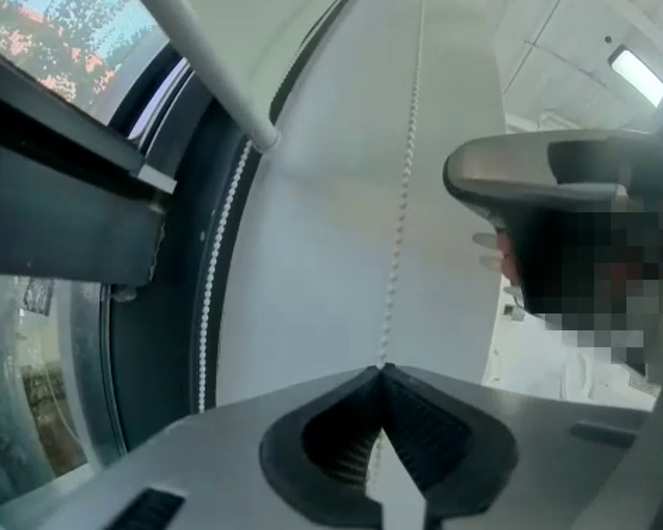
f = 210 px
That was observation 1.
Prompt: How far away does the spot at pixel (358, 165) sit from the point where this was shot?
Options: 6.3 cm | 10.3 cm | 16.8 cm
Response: 16.8 cm

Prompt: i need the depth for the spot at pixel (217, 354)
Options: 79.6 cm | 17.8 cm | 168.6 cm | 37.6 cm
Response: 17.8 cm

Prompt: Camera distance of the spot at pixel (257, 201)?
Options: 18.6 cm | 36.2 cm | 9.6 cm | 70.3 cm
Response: 18.6 cm

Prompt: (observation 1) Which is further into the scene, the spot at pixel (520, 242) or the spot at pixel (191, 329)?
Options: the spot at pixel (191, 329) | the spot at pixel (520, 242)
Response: the spot at pixel (191, 329)

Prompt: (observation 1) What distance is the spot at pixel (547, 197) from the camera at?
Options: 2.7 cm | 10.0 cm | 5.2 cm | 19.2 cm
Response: 5.2 cm

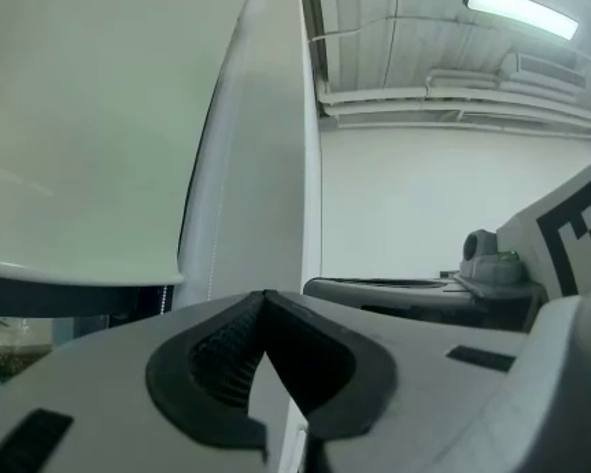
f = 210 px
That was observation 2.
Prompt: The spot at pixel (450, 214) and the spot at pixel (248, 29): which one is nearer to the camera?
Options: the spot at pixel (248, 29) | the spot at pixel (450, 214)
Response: the spot at pixel (248, 29)

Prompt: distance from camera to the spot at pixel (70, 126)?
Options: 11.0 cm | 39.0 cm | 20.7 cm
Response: 11.0 cm

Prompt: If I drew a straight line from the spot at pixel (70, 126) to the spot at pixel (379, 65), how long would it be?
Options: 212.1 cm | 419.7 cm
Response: 212.1 cm

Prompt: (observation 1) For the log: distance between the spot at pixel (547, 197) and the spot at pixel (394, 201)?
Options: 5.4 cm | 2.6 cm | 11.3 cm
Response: 11.3 cm

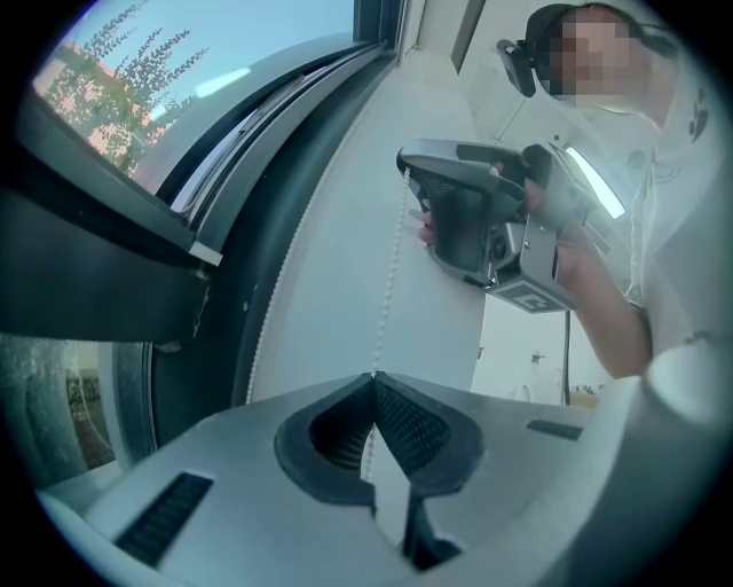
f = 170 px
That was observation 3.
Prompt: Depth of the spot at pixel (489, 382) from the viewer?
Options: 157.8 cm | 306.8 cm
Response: 157.8 cm

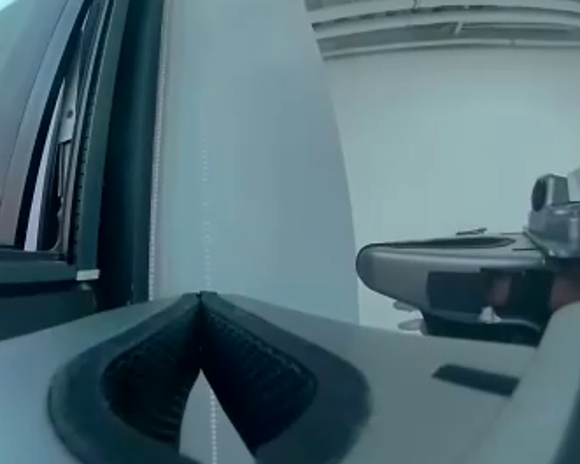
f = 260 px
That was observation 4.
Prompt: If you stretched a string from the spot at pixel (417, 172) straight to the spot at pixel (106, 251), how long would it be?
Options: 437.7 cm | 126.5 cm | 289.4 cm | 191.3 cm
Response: 191.3 cm

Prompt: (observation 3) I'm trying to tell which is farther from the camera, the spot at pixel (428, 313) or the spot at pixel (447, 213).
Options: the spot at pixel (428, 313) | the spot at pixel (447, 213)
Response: the spot at pixel (428, 313)

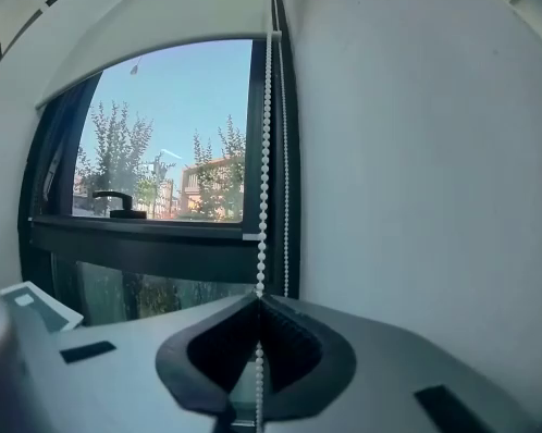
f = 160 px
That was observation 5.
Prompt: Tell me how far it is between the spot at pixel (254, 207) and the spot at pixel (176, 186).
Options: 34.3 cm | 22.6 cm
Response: 22.6 cm

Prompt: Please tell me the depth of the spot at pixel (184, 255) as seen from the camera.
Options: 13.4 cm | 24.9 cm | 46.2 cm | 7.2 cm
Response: 24.9 cm

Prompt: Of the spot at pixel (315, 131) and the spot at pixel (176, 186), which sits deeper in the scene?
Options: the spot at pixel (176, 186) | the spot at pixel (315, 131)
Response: the spot at pixel (176, 186)

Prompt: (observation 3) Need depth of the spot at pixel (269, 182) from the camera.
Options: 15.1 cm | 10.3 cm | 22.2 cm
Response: 15.1 cm

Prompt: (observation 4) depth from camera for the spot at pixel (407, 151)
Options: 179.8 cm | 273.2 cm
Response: 179.8 cm

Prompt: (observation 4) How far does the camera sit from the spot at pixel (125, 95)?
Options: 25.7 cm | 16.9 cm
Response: 25.7 cm

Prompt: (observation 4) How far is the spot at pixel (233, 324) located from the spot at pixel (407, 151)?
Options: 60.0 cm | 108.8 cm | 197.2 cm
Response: 197.2 cm

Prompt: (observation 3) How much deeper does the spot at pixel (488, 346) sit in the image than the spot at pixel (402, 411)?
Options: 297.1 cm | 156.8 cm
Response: 156.8 cm

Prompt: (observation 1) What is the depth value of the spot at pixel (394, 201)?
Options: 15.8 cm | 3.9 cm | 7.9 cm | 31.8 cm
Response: 15.8 cm

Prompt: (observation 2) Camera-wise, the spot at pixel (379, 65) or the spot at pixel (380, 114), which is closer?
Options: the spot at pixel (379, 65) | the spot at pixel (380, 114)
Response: the spot at pixel (379, 65)

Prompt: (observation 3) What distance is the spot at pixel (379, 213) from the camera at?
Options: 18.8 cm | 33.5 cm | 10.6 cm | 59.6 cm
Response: 18.8 cm

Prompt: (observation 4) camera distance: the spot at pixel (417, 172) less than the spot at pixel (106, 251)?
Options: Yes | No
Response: No

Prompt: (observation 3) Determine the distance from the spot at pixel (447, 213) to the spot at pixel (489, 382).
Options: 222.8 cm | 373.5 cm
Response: 222.8 cm

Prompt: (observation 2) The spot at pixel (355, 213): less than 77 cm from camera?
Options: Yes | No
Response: No

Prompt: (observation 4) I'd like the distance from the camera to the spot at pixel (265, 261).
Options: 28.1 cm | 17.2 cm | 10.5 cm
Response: 28.1 cm

